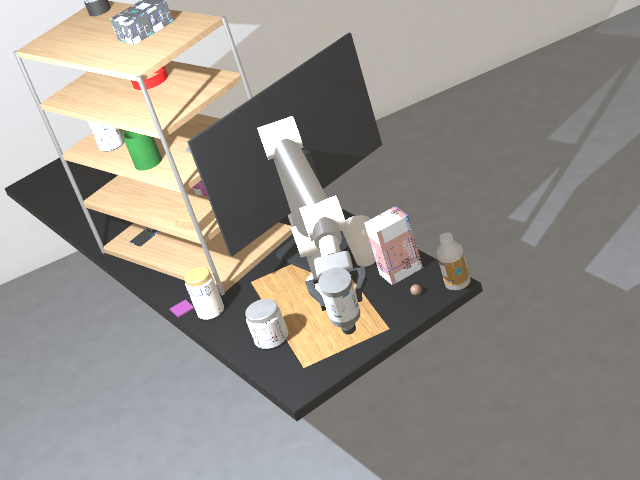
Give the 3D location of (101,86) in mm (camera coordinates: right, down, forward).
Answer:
(-574, -403, 3442)

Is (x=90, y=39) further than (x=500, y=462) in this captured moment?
No

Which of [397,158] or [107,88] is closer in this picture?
[107,88]

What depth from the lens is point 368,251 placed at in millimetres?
3294

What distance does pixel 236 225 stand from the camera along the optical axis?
3236mm

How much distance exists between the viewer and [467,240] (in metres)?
4.84

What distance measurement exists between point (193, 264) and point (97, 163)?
0.37m

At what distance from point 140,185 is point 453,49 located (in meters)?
2.49

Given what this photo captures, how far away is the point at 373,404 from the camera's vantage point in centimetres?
423.9

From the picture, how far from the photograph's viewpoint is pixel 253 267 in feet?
11.33

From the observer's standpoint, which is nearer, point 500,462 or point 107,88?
point 107,88

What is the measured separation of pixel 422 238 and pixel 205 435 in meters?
1.17

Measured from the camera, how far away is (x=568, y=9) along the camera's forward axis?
5872 mm

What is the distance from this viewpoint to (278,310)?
3129 millimetres

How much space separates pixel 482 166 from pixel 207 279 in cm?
221.7

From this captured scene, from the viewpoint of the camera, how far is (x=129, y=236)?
3.72 m

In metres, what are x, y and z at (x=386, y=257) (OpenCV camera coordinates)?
(0.162, 0.043, 3.182)
